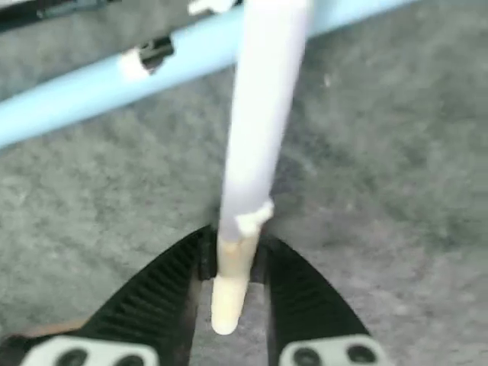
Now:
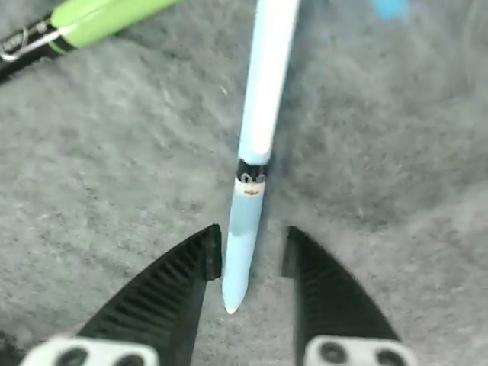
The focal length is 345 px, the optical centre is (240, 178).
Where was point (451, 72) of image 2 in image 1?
out of view
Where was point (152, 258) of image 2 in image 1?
hidden
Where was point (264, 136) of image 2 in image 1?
moved
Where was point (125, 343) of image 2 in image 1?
on the gripper
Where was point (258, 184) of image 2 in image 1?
moved
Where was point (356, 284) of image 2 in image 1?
on the gripper
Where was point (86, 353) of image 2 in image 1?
on the gripper
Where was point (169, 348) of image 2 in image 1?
on the gripper
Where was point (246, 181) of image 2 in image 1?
moved
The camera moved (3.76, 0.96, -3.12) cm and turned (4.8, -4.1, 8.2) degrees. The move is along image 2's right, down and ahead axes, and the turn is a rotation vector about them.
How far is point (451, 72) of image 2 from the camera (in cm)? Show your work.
In image 1: out of view, so can't triangulate
Depth ≈ 10.4 cm
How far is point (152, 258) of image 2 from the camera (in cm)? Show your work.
In image 1: hidden, so can't triangulate
Depth ≈ 15.9 cm
